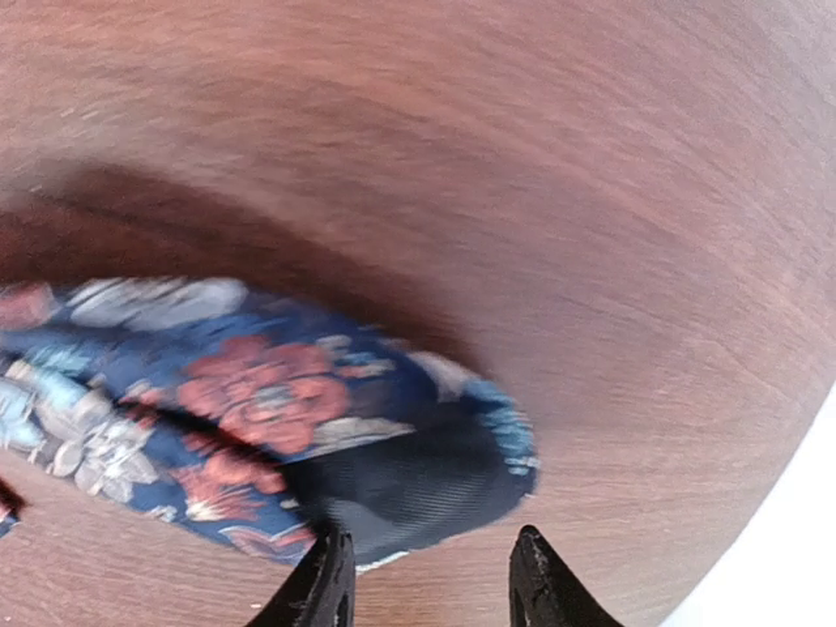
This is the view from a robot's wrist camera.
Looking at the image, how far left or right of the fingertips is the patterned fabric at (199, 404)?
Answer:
I'd say 4.5 cm left.
